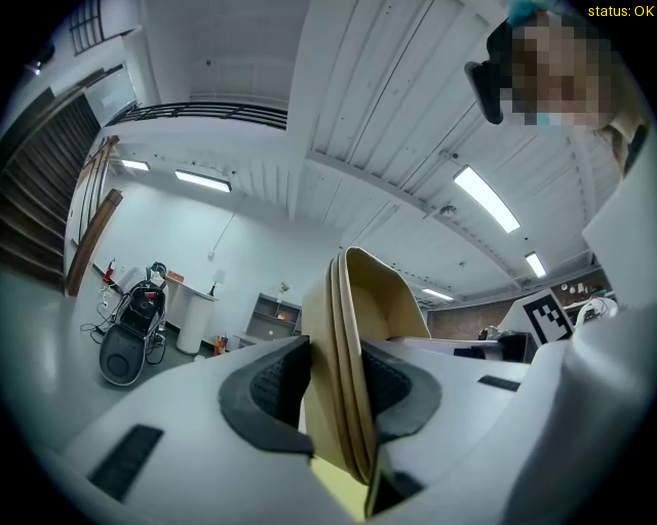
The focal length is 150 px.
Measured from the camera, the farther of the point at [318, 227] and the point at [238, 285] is the point at [318, 227].
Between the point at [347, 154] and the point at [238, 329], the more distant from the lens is the point at [238, 329].
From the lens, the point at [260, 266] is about 2.20 m away.
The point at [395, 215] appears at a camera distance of 2.16 m.
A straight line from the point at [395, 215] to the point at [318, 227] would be 1.29 m long.
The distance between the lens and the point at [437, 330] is 4.26 m.
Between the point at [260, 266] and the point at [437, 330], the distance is 5.54 m.
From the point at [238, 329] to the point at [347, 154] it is 2.58 m.
